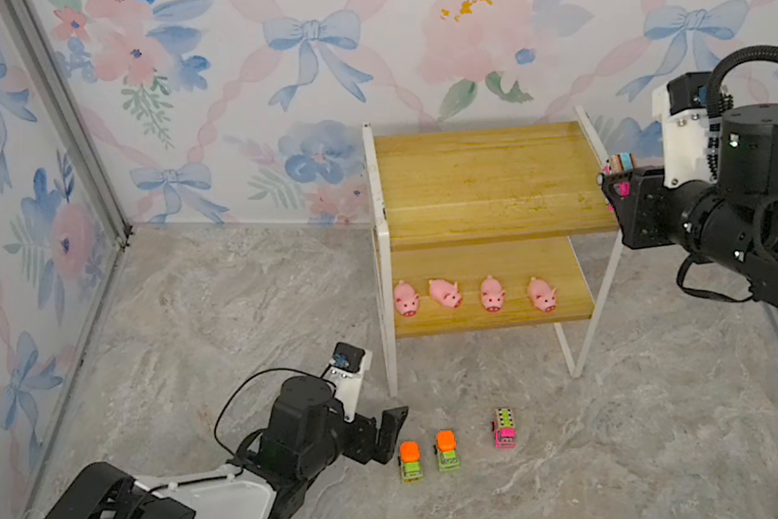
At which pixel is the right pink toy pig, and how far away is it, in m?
(541, 295), 0.897 m
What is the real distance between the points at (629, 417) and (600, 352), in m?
0.12
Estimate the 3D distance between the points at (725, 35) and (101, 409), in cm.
107.4
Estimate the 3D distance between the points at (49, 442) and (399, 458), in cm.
53.9
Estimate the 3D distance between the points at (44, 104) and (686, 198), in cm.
93.0
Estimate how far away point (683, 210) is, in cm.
55.1
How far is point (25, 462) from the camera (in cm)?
96.9
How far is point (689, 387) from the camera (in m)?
1.02
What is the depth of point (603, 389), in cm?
101.7
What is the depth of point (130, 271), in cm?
117.9
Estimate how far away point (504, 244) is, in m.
0.77
